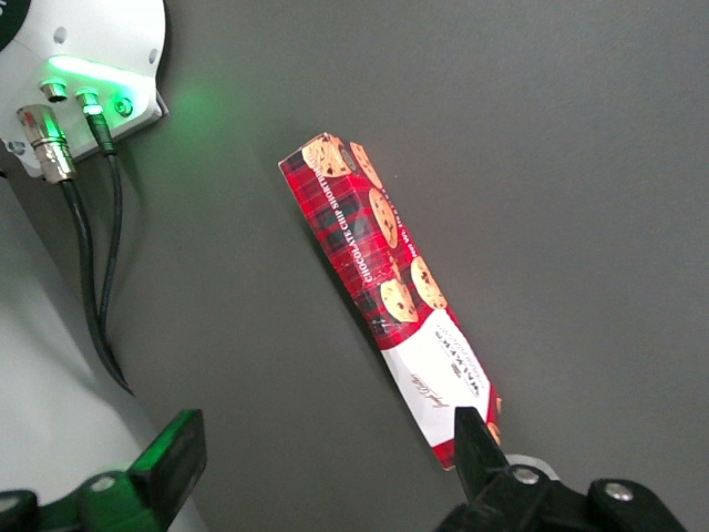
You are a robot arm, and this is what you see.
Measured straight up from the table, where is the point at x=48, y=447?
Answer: around 3 inches
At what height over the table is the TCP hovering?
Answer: around 8 inches
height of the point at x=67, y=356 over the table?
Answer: around 1 inch
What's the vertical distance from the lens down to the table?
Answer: around 14 inches
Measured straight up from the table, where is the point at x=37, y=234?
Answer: around 0 inches
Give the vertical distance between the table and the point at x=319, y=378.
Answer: around 0 inches
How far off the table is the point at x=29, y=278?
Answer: around 1 inch
